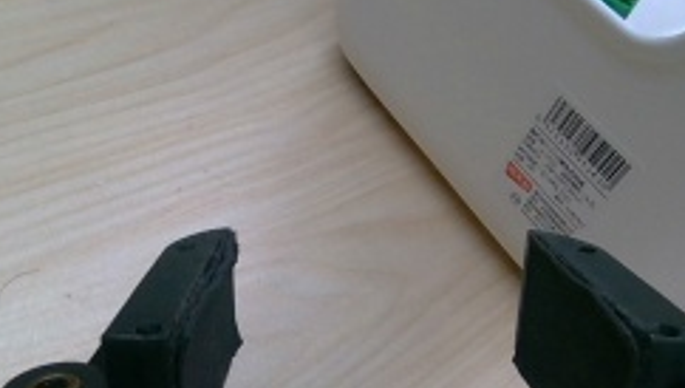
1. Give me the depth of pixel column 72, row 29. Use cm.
Roughly 22.3 centimeters from the viewpoint.
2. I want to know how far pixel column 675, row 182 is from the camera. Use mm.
Maybe 133 millimeters.
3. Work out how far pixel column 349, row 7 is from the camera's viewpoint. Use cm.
About 21.2 centimeters from the camera.
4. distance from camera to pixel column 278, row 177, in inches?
It's about 7.9 inches away.
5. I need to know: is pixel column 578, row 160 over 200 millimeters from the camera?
No
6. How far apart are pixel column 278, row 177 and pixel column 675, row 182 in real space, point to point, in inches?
Around 4.5 inches.
